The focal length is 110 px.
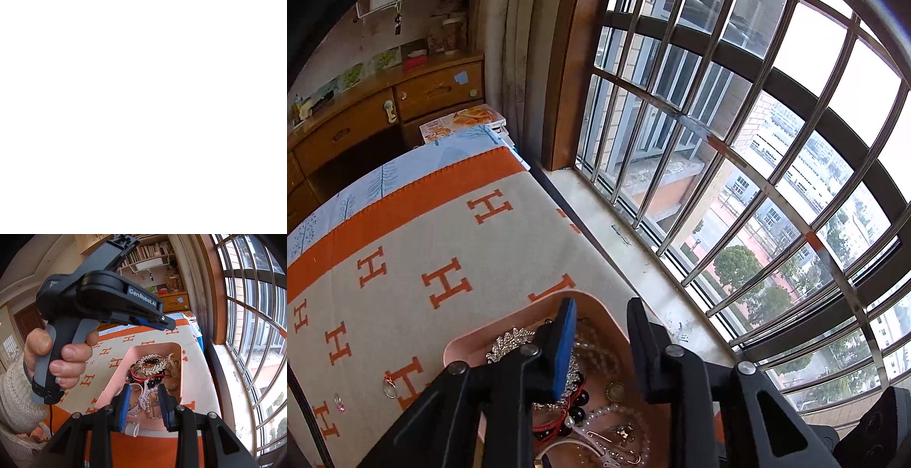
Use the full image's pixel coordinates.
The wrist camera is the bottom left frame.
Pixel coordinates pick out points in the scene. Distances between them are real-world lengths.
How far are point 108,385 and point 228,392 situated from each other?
63.6cm

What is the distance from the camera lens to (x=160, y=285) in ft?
4.157

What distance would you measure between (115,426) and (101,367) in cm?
28.8

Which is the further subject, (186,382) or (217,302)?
(217,302)

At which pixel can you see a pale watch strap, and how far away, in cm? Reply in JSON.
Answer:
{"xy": [142, 399], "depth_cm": 16.7}

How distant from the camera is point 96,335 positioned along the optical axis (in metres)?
0.103

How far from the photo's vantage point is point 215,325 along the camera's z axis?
0.697 meters

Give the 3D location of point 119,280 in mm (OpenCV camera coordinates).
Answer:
(-18, -56, 64)

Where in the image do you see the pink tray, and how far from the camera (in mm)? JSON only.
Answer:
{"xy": [181, 371], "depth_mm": 163}

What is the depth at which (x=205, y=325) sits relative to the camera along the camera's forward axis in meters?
0.936

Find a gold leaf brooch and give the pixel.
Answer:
(152, 364)

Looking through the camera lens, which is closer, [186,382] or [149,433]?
[149,433]

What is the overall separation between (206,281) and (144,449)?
1.007 metres

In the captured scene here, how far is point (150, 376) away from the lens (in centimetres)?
21.4

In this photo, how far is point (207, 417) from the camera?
0.063 meters

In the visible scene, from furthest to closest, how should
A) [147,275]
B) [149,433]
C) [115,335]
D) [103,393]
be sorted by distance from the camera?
[147,275] → [115,335] → [103,393] → [149,433]

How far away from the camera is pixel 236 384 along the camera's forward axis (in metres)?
0.456

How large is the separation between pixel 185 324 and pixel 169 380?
28.7cm

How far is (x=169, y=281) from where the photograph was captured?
1103mm

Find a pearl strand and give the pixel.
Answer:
[149, 392]

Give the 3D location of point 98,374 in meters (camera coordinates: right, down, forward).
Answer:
(-0.138, 0.048, 0.307)
